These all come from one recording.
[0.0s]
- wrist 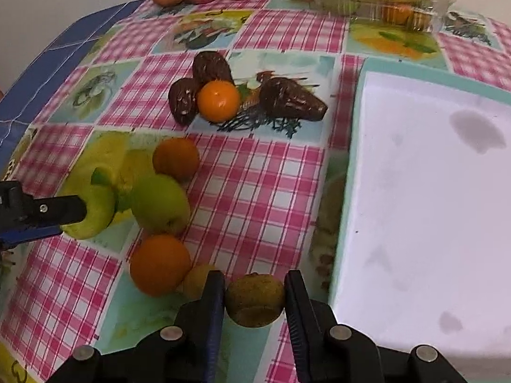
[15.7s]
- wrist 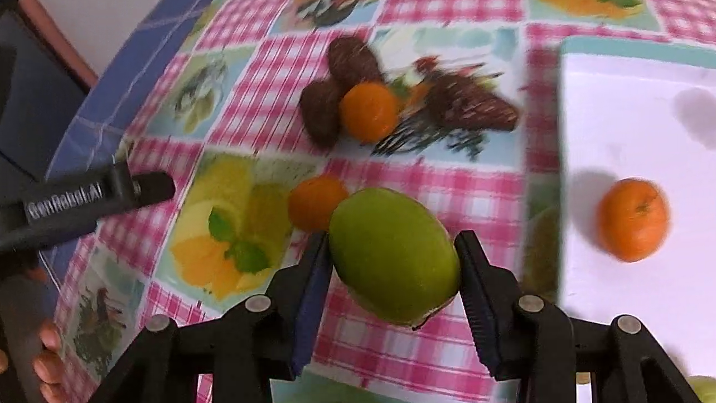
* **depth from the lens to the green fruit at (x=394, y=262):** 0.094 meters
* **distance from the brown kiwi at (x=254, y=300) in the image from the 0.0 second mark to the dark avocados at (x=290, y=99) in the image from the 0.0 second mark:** 0.163 meters
